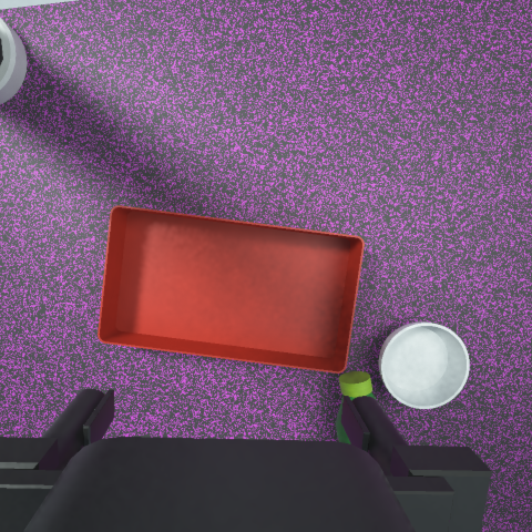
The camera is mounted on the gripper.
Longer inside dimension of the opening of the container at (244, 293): 9.1 inches
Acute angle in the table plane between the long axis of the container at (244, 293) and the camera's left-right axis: 7°
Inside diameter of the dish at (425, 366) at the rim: 3.2 inches
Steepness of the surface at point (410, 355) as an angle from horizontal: 0°
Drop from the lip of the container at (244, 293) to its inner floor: 1.6 inches
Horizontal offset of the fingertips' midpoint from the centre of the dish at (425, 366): 7.4 inches
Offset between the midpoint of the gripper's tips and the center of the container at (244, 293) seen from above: 1.0 inches
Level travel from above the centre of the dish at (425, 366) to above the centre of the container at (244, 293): 8.1 inches
